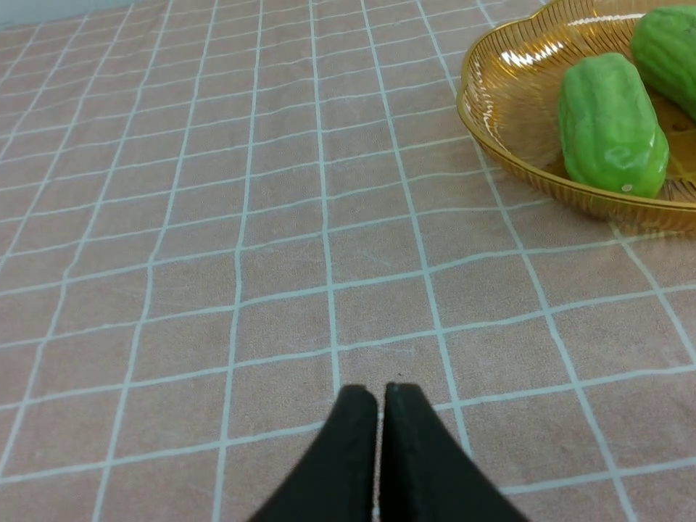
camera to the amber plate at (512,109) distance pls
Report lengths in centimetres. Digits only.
39.6
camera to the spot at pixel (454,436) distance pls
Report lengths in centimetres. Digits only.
25.1
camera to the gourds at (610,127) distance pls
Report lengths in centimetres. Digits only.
30.4
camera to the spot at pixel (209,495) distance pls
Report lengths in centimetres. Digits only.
24.9
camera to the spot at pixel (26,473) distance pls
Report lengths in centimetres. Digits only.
27.0
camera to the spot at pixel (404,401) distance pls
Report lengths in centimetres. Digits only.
10.6
